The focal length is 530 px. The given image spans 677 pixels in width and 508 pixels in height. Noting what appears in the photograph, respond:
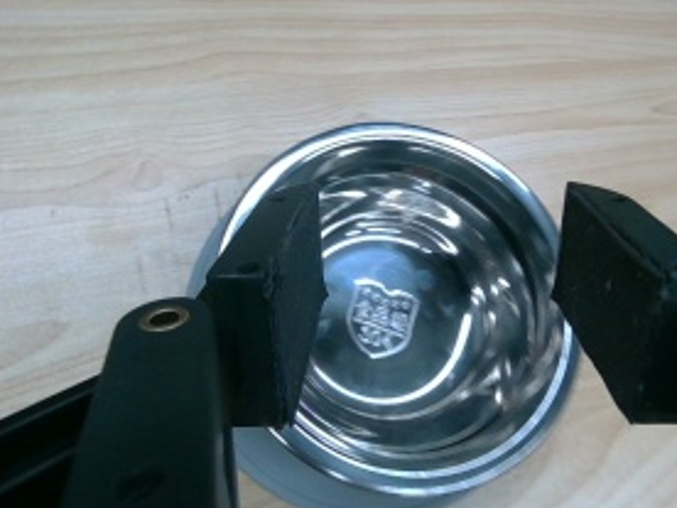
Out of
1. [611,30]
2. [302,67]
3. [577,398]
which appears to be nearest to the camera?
[577,398]

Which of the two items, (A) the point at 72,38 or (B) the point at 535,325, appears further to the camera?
(A) the point at 72,38

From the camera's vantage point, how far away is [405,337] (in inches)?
9.12

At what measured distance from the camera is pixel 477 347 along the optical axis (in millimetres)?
230

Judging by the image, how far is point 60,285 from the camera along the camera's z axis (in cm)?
22.0

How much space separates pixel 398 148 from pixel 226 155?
8.2 centimetres

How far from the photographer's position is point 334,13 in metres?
0.29

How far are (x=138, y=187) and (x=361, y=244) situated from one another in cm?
9.8

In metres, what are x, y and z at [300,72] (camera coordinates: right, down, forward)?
(-0.018, -0.093, 0.276)

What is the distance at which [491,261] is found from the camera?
230mm

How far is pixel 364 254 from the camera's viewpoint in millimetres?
242

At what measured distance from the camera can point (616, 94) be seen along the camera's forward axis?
1.034ft

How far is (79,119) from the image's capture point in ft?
0.81

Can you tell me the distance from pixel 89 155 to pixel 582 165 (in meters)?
0.25

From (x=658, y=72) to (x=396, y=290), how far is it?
0.25m

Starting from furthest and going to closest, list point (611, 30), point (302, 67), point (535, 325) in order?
1. point (611, 30)
2. point (302, 67)
3. point (535, 325)

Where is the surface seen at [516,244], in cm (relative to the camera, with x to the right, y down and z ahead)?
(7.7, -0.4, 22.2)

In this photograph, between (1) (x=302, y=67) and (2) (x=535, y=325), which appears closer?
(2) (x=535, y=325)

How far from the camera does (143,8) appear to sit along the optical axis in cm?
27.2

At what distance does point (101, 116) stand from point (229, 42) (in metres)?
0.07

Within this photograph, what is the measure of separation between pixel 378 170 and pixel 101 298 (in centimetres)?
12.1

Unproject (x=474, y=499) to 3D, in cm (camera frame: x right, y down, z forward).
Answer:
(5.7, 10.2, 21.6)
